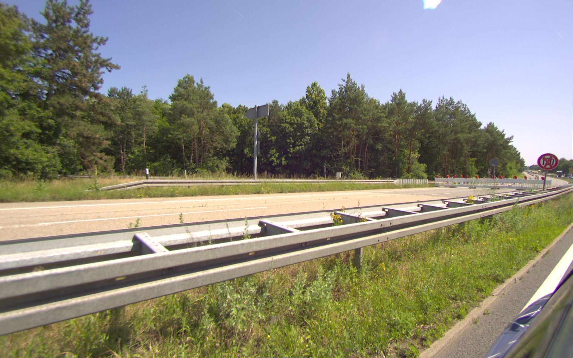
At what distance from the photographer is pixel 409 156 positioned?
5550cm

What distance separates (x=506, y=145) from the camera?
7632cm

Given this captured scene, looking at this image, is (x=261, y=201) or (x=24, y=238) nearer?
(x=24, y=238)

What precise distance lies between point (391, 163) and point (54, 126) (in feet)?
153

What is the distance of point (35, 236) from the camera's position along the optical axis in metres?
4.94

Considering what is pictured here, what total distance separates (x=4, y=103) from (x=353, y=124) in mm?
35386

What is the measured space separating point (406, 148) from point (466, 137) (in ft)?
73.7

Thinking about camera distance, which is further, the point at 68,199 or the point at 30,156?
the point at 30,156

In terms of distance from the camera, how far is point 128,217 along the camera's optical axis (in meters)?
7.27

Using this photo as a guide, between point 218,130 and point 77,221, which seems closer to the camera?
point 77,221

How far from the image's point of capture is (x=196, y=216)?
749cm

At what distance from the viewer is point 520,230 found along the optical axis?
6.77m

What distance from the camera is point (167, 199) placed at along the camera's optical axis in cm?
1254

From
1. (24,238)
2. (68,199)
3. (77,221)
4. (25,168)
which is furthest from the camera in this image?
(25,168)

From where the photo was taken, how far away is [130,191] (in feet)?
42.7

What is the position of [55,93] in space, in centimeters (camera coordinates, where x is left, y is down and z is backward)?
(1337, -463, -1739)

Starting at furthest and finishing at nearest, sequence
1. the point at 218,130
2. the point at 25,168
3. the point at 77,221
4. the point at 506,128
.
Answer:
1. the point at 506,128
2. the point at 218,130
3. the point at 25,168
4. the point at 77,221

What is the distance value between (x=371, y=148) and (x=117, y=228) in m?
53.0

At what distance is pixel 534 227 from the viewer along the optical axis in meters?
7.29

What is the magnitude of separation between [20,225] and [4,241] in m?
1.69

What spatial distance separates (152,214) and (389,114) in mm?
46636

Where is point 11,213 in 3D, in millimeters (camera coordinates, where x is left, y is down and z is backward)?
(7033, 940, -7672)

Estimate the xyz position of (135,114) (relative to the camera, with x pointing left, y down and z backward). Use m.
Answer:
(21.93, -8.84, -44.24)
